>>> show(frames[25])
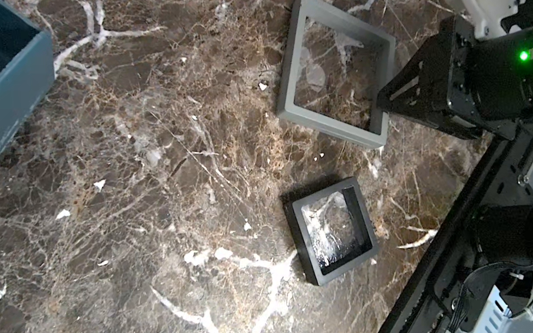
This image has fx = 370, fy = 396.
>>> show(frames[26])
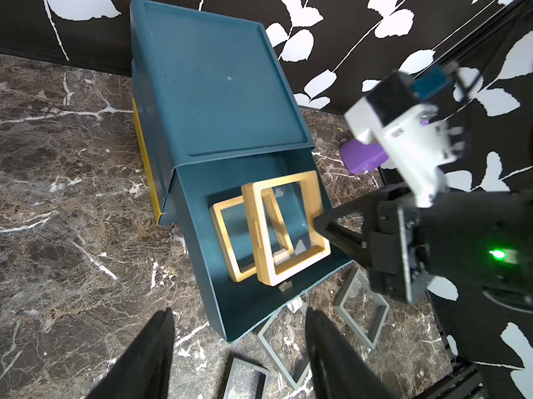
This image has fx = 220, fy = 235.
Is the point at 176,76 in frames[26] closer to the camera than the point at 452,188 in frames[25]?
yep
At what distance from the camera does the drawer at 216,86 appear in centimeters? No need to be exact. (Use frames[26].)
25
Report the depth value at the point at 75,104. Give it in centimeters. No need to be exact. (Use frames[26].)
37
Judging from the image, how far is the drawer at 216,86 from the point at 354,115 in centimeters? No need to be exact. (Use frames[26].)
16
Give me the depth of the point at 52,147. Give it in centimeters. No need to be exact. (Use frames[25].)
26
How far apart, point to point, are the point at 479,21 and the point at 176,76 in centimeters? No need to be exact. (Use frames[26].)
74
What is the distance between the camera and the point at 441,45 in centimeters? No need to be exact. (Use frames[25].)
25
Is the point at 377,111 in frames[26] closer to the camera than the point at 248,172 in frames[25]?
yep
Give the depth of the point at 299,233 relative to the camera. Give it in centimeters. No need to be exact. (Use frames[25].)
30
